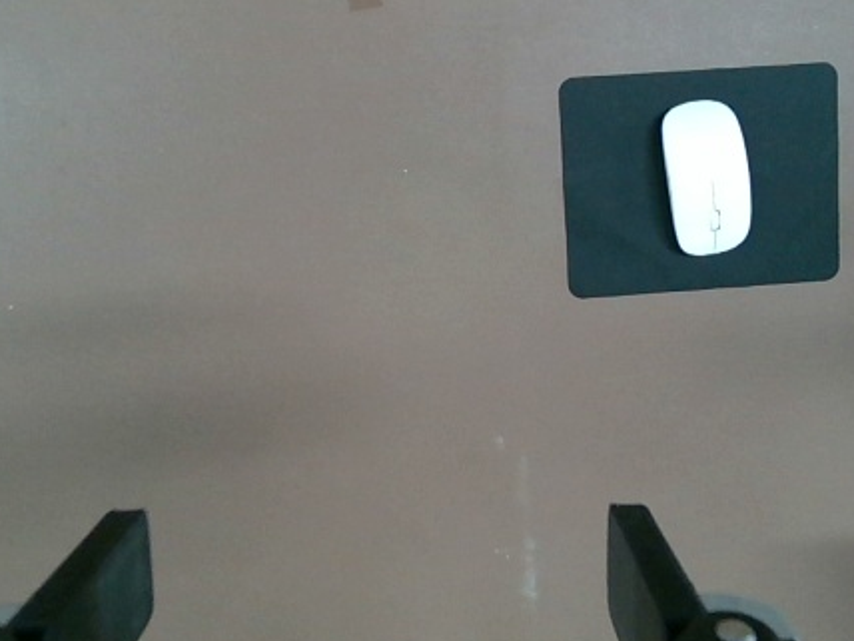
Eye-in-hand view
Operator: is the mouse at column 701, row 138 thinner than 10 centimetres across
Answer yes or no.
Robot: Yes.
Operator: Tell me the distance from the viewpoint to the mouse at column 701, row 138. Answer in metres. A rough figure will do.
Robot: It's roughly 0.55 metres from the lens.
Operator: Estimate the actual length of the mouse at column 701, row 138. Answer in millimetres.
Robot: I'd guess 111 millimetres.
